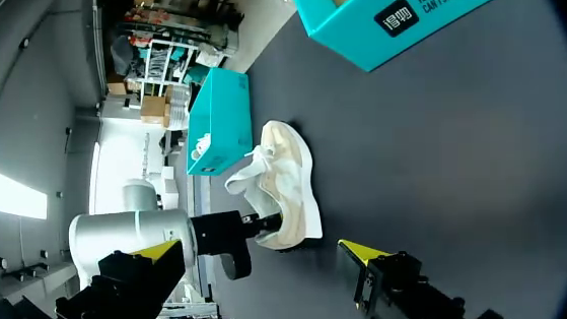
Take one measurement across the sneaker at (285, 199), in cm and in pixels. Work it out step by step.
Real span ≈ 20.3 cm
Edges: (255, 148), (307, 237)
Span in pixels = √((307 - 255)² + (237 - 148)²) = 103 px
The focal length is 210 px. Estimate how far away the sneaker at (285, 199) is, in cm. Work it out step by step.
Depth = focal length · real span / span in pixels = 210 · 20.3 / 103 = 41.4 cm
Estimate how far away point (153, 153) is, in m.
4.614
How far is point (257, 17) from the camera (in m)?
2.594
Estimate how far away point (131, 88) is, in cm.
417.6
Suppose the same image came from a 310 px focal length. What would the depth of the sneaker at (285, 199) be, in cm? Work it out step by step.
Depth = focal length · real span / span in pixels = 310 · 20.3 / 103 = 61.1 cm
